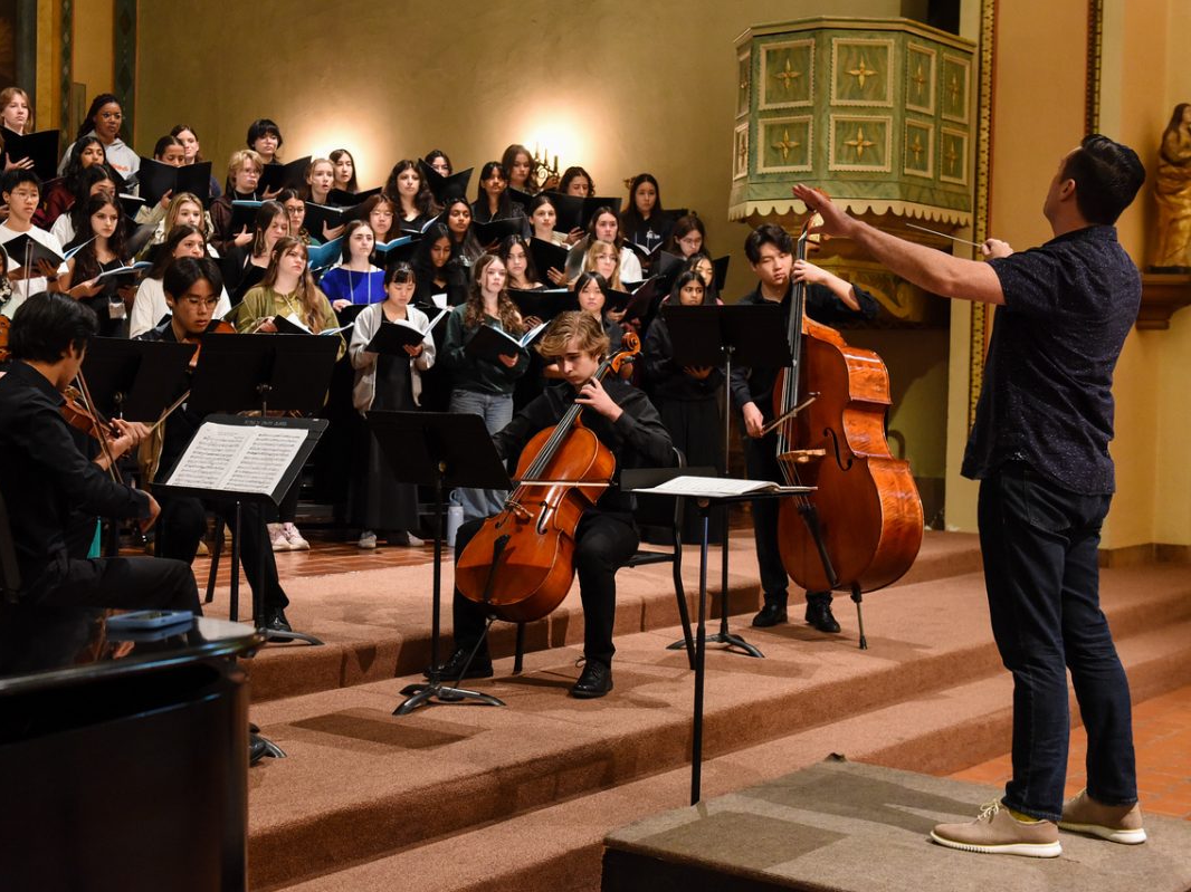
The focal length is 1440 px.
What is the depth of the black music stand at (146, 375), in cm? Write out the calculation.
Opposite edges: (81, 371), (193, 371)
True span: about 32.9 cm
Span in the image = 193 - 81 = 112 px
Distance from the camera = focal length * true span / span in the image = 1440 * 32.9 / 112 = 423.0 cm
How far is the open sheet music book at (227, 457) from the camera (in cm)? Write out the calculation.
Opposite edges: (163, 485), (309, 428)
True span: about 39.4 cm
Span in the image = sqrt((309 - 163)^2 + (485 - 428)^2) = 157 px
Distance from the camera = focal length * true span / span in the image = 1440 * 39.4 / 157 = 361.4 cm
